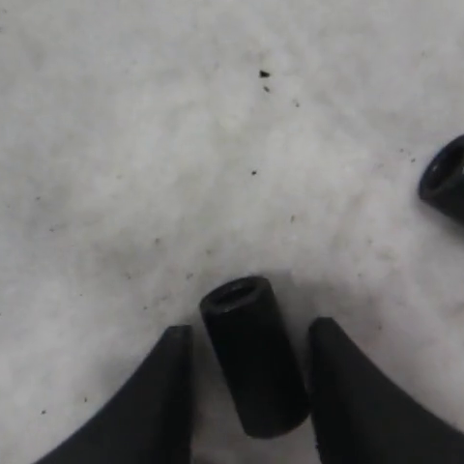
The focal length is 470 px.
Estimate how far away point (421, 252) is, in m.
0.120
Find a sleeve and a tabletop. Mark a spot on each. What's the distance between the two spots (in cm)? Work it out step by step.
Sleeve: pixel (252, 372), depth ≈ 10.8 cm
Tabletop: pixel (79, 146), depth ≈ 11.6 cm
Offset across the image ≈ 6.7 cm
Depth offset = 11.6 - 10.8 = 0.8 cm
Total distance = sqrt(offset across the image^2 + depth offset^2) = sqrt(6.7^2 + 0.8^2) = 6.7 cm
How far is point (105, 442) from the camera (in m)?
0.072
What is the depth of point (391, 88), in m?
0.113
